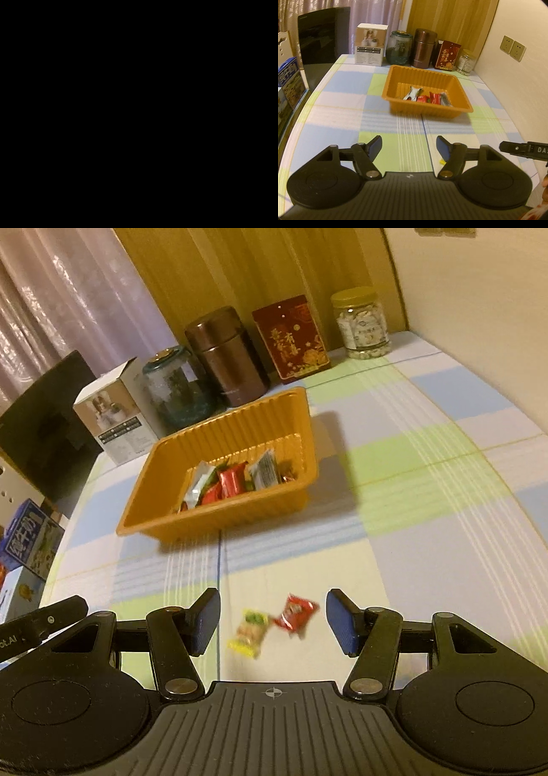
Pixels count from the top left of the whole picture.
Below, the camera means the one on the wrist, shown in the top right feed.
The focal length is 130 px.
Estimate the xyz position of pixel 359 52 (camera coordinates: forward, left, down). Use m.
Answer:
(0.502, 0.231, -0.249)

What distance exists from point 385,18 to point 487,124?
1390mm

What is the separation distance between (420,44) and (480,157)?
582 millimetres

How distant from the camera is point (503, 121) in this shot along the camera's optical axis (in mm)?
450

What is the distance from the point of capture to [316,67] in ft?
2.252

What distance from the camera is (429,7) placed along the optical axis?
19.24 inches

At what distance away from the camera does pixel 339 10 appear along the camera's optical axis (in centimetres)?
50.1

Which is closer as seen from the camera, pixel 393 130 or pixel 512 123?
pixel 393 130

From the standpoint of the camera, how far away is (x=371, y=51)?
507 mm

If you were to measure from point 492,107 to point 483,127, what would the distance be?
0.177 meters

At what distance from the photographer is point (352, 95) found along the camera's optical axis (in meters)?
0.392

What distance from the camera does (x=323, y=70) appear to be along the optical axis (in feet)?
2.355

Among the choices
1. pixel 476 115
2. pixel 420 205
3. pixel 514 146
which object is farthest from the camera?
pixel 476 115

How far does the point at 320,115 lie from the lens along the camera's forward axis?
0.304m

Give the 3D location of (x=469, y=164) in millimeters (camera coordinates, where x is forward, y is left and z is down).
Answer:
(286, -159, 153)

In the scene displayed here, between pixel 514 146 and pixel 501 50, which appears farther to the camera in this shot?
pixel 501 50

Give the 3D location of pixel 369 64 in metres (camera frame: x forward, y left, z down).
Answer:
(0.552, 0.193, -0.202)

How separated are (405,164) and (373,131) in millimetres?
118

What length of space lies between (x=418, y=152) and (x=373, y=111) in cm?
17.6

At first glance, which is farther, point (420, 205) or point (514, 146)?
point (514, 146)

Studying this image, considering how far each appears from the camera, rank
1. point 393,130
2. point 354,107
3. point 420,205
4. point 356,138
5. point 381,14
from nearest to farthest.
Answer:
point 420,205
point 356,138
point 393,130
point 354,107
point 381,14

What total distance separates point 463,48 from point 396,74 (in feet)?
1.604

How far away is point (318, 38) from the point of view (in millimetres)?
550
